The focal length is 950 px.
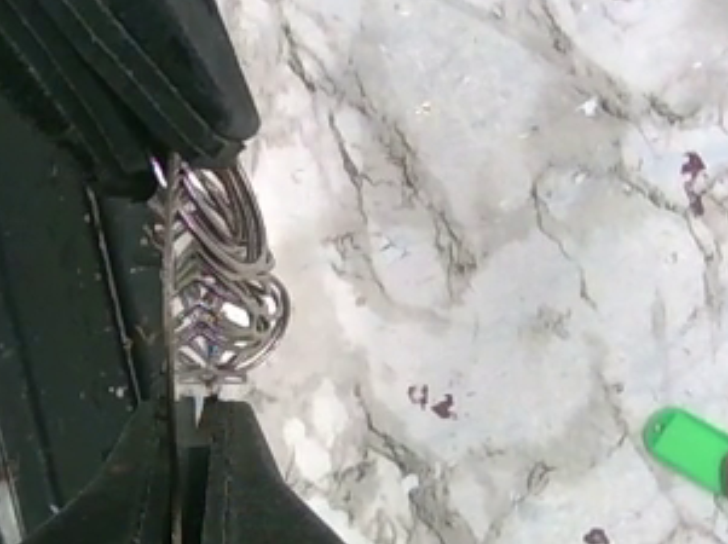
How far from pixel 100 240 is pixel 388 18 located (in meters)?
0.150

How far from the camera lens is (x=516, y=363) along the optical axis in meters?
0.390

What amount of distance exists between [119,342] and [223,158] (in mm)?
300

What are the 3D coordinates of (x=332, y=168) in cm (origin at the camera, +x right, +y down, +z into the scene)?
(-1.4, -4.2, 39.0)

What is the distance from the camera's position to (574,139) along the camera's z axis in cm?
39.1

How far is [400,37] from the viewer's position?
0.391 m

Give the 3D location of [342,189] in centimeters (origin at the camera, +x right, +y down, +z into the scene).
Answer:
(-1.0, -3.3, 39.0)

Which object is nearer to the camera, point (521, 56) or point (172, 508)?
point (172, 508)

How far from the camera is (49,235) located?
1.278 ft

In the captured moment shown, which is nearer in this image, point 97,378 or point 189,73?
point 189,73

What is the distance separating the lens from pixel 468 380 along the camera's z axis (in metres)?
0.389

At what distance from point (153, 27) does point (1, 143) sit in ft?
1.093

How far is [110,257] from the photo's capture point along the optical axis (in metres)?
0.393

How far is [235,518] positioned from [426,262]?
0.994 ft

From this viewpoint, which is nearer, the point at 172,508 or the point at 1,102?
the point at 172,508

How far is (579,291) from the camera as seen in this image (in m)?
0.390

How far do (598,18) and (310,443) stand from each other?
20.6cm

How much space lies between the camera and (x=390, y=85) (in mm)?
391

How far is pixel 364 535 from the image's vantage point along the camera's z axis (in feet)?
1.275

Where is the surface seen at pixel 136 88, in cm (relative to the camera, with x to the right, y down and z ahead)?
(-2.2, -1.8, 9.1)
